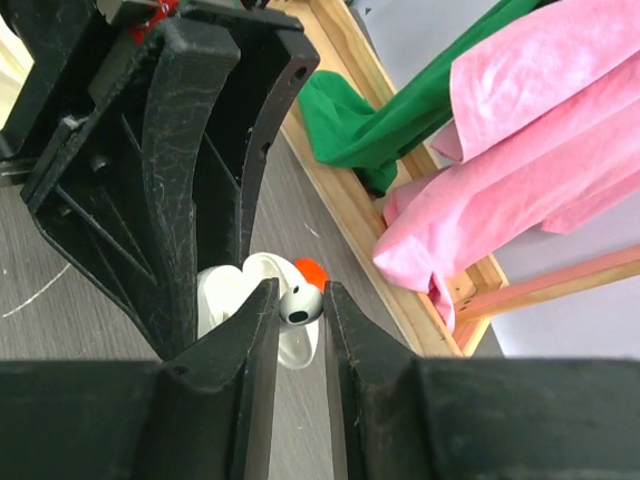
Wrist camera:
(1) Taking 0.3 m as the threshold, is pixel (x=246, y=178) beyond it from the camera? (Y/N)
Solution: N
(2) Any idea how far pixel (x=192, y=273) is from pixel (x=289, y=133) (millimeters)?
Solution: approximately 410 mm
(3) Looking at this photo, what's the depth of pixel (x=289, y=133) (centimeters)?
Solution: approximately 53.6 cm
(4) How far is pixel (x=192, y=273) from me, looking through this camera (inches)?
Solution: approximately 6.0 in
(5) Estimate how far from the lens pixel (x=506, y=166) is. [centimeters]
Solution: approximately 36.6 cm
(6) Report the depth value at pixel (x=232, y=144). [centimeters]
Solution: approximately 15.9 cm
